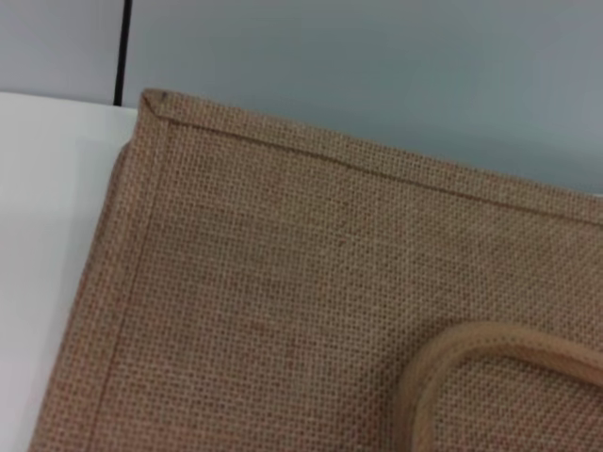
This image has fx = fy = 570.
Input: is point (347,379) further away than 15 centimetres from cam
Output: yes
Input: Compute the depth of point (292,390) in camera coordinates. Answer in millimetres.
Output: approximately 229 millimetres
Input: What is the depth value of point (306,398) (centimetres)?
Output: approximately 22.9 centimetres
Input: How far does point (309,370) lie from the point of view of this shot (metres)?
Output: approximately 0.234 metres
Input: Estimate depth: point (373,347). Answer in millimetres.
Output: approximately 244 millimetres
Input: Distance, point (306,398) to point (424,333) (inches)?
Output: approximately 2.4 inches
